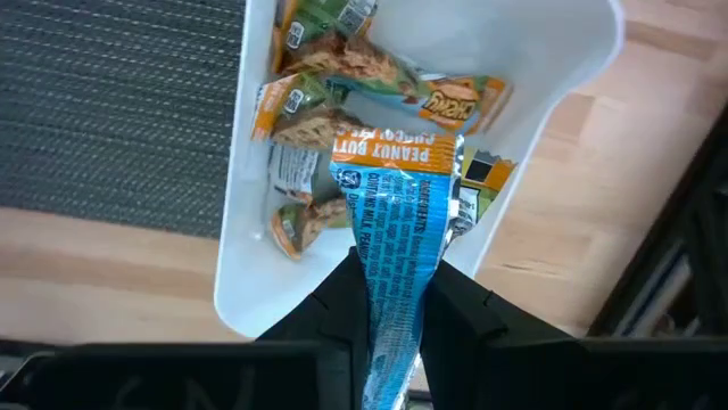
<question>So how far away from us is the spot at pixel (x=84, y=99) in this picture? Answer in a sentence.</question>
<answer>The z-distance from the camera to the spot at pixel (x=84, y=99) is 22.2cm.</answer>
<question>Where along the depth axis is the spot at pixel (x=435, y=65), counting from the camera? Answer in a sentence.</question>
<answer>From the viewpoint of this photo, the spot at pixel (x=435, y=65) is 20.6cm away.</answer>
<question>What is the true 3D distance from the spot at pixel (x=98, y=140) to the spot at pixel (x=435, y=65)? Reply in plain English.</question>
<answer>Straight-line distance, the spot at pixel (x=98, y=140) to the spot at pixel (x=435, y=65): 21.2cm.</answer>
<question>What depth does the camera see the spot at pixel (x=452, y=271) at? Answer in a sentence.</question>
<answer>The distance from the camera to the spot at pixel (x=452, y=271) is 8.7cm.</answer>
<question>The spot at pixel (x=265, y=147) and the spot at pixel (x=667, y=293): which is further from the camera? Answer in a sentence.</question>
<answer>Depth comparison of the spot at pixel (x=265, y=147) and the spot at pixel (x=667, y=293): the farther is the spot at pixel (x=667, y=293).</answer>
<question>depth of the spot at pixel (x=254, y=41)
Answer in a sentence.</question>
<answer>Looking through the camera, the spot at pixel (x=254, y=41) is about 14.3cm away.</answer>
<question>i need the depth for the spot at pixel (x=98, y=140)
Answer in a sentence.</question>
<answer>The camera is separated from the spot at pixel (x=98, y=140) by 23.3cm.</answer>
